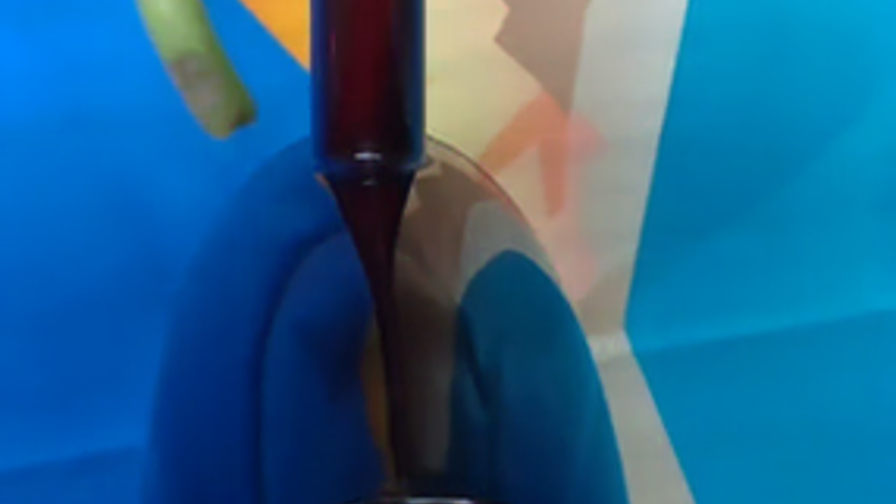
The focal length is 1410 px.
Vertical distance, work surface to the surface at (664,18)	0 cm
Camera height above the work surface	35 cm
